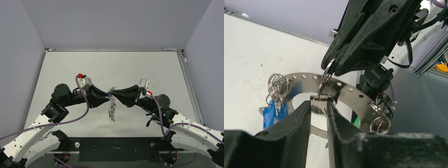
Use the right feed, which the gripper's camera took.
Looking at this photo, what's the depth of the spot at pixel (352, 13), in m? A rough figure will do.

0.15 m

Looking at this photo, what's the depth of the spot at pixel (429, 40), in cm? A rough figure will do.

73 cm

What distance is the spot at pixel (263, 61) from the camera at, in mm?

585 mm

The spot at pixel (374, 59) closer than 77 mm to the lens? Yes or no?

no

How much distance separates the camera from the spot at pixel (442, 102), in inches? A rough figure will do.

28 in

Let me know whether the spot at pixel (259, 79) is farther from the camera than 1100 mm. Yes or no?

no

